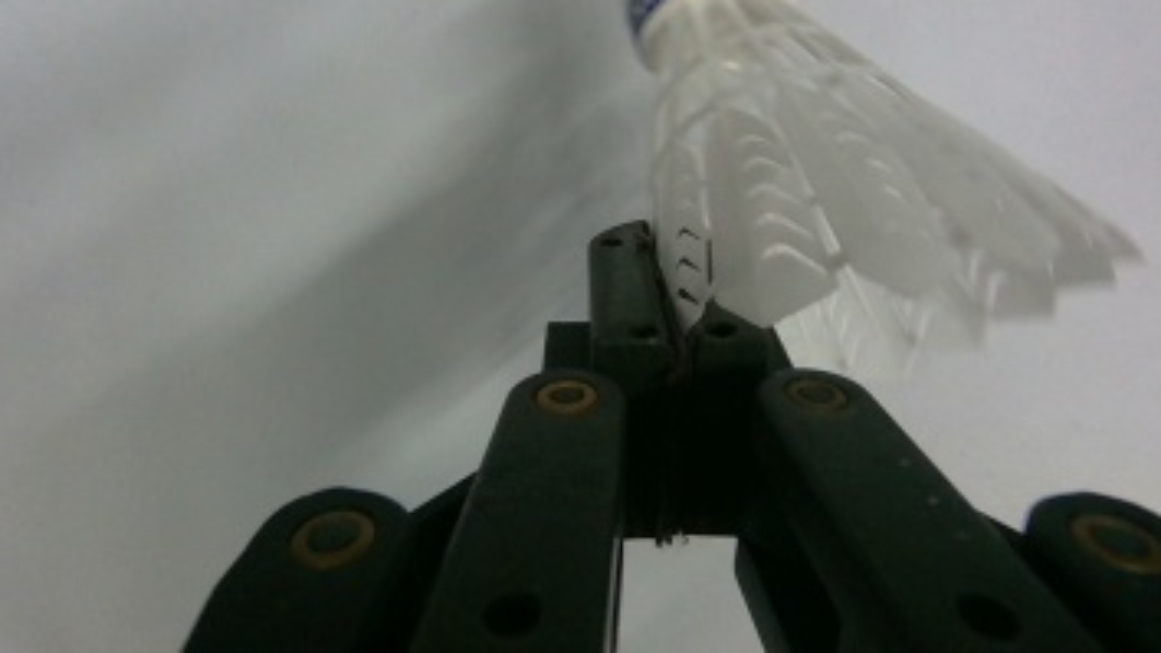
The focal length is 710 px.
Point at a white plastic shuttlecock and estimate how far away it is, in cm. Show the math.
Position in the image: (857, 224)
Opposite edges: (684, 324), (895, 81)
Apparent size = √((895 − 684)² + (324 − 81)²) = 322 px
Physical size ≈ 4.3 cm
Depth = focal length × physical size ÷ apparent size = 710 × 4.3 ÷ 322 = 9.5 cm
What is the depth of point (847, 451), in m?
0.067
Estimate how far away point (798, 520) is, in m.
0.065
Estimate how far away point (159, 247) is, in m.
0.138
